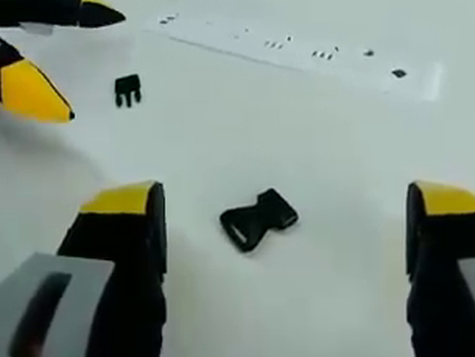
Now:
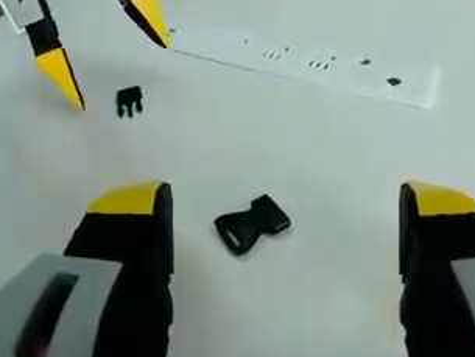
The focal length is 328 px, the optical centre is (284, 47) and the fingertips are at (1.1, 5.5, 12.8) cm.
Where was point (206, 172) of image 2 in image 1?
[208, 165]
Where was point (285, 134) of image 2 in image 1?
[289, 126]
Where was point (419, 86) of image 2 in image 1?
[421, 80]
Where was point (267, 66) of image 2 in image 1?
[269, 55]
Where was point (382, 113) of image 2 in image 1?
[385, 105]
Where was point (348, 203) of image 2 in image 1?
[354, 198]
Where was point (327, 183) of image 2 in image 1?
[333, 177]
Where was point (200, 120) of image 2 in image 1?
[200, 111]
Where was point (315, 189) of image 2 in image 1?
[322, 183]
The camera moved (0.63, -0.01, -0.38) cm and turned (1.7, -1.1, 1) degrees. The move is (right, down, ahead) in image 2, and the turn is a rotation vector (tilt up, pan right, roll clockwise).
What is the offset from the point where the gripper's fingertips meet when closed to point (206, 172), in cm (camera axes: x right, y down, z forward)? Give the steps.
Match in image 1: (208, 165)
Lens distortion: too large to triangulate
Estimated depth ≈ 16.0 cm
Right of the camera ≈ -4.1 cm
Down from the camera ≈ 6.6 cm
From the fingertips = (right, down, depth) − fingertips = (-4.1, 6.6, 16.0) − (1.1, 5.5, 12.8) = (-5.2, 1.1, 3.2) cm
Is that point where the fingertips would close? no
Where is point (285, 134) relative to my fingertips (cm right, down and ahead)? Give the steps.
Match in image 1: (289, 126)
Lens distortion: small
Without the rotation = (289, 126) rotated by (-1.7, 1.1, -1) degrees = (297, 136)
Parallax in x = 297 − 285 = 12 px
Pixels from centre = 297 − 284 = 13 px
Depth = (focal length × move right − pixels from centre × move ahead) / parallax = (328 × 0.63 − 13 × (-0.38)) / 12 = (206.64 − (-4.94)) / 12 = 211.58 / 12 = 17.6 cm
Right of the camera = (x − centre x) × depth / focal length = (285 − 284) × 17.6 / 328 = 0.1 cm
Down from the camera = (y − centre y) × depth / focal length = (134 − 47) × 17.6 / 328 = 4.7 cm
From the fingertips = (right, down, depth) − fingertips = (0.1, 4.7, 17.6) − (1.1, 5.5, 12.8) = (-1.0, -0.8, 4.8) cm
Is that point where the fingertips would close? no
